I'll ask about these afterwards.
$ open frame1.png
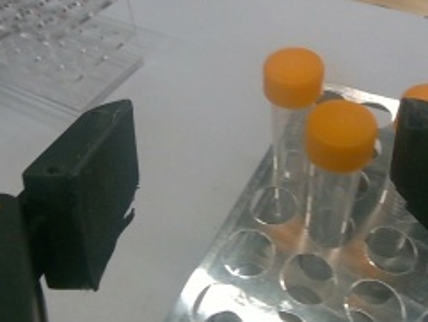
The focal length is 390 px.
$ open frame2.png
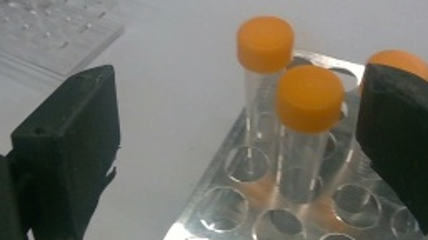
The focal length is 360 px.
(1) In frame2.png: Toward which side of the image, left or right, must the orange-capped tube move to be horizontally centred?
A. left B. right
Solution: A.
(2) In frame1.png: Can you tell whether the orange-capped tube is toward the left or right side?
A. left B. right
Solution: B.
